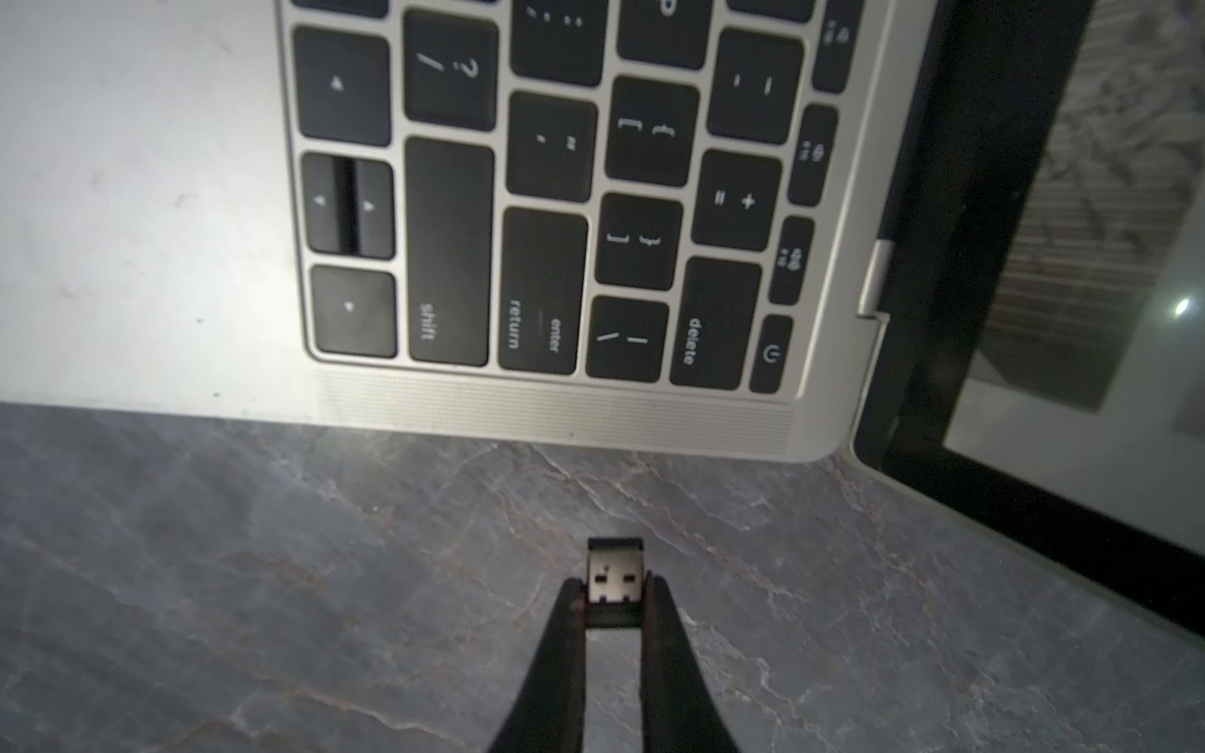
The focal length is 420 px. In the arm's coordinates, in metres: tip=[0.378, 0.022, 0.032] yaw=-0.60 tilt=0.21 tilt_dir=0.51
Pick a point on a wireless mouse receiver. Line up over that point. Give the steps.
Wireless mouse receiver: at (616, 576)
Going straight down, the gripper lands at: (608, 607)
Offset right in the image: about 0.001 m
Offset up in the image: about 0.011 m
Image right, in the arm's axes = (cos(yaw), sin(yaw)) = (cos(-0.60), sin(-0.60)) = (0.825, -0.565)
Image up, in the arm's axes = (-sin(yaw), cos(yaw)) = (0.565, 0.825)
Move = offset right * image right + offset up * image up = 0.001 * (0.825, -0.565) + 0.011 * (0.565, 0.825) = (0.007, 0.009) m
Goal = tip + move = (0.378, 0.022) + (0.007, 0.009) = (0.385, 0.031) m
Length of the move = sqrt(0.007^2 + 0.009^2) = 0.011 m
Lined up before moving (within 0.02 m)? 0.011 < 0.02, so yes
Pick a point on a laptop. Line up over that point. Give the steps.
Laptop: at (130, 196)
Going straight down, the gripper lands at: (608, 607)
Offset right in the image: about -0.083 m
Offset up in the image: about 0.081 m
Image right, in the arm's axes = (cos(yaw), sin(yaw)) = (cos(-0.60), sin(-0.60)) = (0.825, -0.565)
Image up, in the arm's axes = (-sin(yaw), cos(yaw)) = (0.565, 0.825)
Move = offset right * image right + offset up * image up = -0.083 * (0.825, -0.565) + 0.081 * (0.565, 0.825) = (-0.023, 0.114) m
Goal = tip + move = (0.378, 0.022) + (-0.023, 0.114) = (0.355, 0.136) m
Length of the move = sqrt((-0.023)^2 + 0.114^2) = 0.116 m
Lined up before moving (within 0.02 m)? 0.116 >= 0.02, so no
